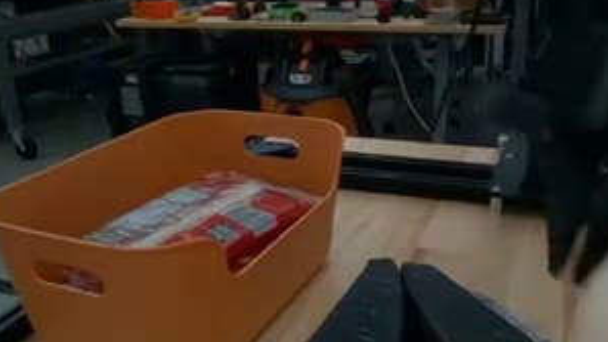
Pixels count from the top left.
> What distance separates point (471, 1) from the camera in m?
around 3.31m
> Estimate the distance from the camera to point (271, 175). [m]
around 0.66m
> Compute the depth of point (369, 226) in camera coordinates. [m]
around 0.71m
> Estimate the camera's range to point (50, 123). [m]
around 4.43m
> When you look at this picture and think about how far things are from the camera, which would you say is nearer, point (418, 295) or point (385, 23)?
point (418, 295)
> point (306, 19) further than 8m from cam
Write 1 for yes and 0 for no.
0
> how far point (50, 123) from point (271, 175)
[m]
around 4.12m
